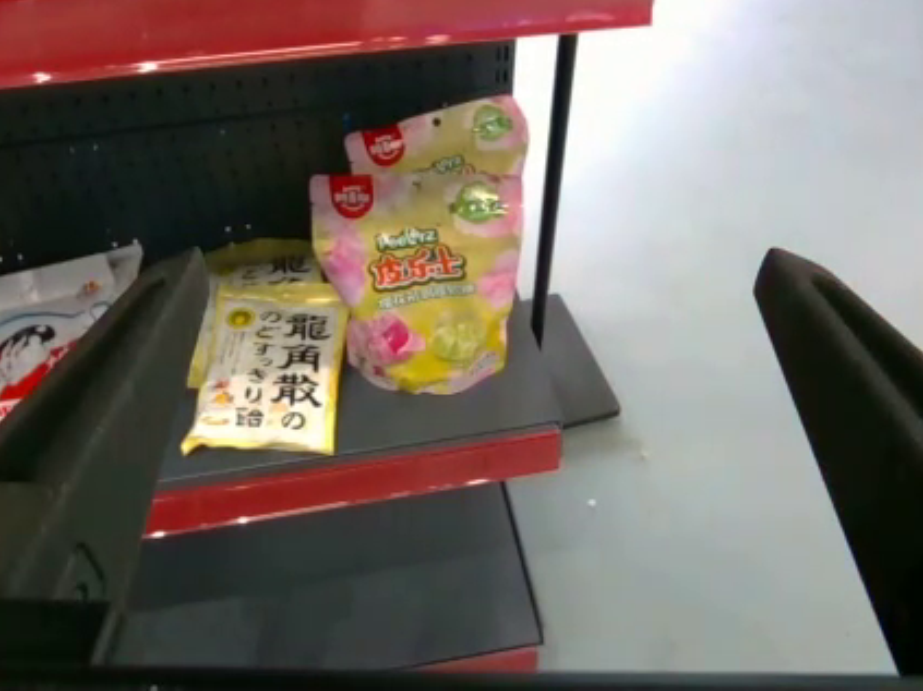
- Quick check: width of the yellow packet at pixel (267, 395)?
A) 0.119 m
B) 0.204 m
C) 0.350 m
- A) 0.119 m
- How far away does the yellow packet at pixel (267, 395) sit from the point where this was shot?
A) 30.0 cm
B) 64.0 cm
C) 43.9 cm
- B) 64.0 cm
